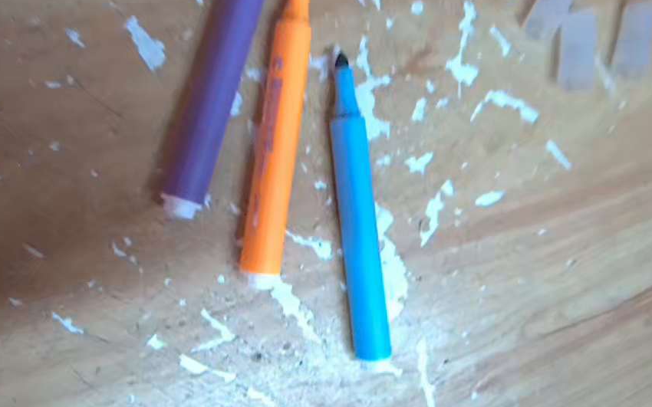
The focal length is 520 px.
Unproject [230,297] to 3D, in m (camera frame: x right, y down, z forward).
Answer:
(-0.038, 0.034, 0.207)

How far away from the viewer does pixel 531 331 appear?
0.259 meters

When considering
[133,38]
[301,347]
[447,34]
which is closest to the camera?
[133,38]

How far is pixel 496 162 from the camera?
0.822 ft

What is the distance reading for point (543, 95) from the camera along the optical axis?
0.259 m

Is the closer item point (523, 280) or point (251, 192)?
point (251, 192)

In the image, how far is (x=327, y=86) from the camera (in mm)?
219

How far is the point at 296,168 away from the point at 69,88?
0.299 ft

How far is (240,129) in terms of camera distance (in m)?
0.207

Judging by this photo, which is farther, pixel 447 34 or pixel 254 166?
pixel 447 34

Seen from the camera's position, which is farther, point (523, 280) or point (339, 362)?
point (523, 280)

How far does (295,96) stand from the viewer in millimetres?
202

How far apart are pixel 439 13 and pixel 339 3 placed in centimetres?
5.0

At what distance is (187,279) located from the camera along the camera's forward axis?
200 mm

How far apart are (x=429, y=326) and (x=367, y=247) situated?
0.051 metres

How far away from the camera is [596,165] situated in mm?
272

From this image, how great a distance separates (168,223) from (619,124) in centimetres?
23.5

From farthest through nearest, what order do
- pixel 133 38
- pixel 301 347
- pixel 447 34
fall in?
pixel 447 34 → pixel 301 347 → pixel 133 38

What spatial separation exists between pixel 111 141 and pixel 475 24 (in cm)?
17.1

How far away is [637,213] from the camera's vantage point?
0.928ft

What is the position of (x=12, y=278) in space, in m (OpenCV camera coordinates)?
(-0.109, 0.024, 0.179)

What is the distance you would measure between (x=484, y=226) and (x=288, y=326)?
10.3cm

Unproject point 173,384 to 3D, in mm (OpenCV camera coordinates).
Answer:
(-58, 63, 200)
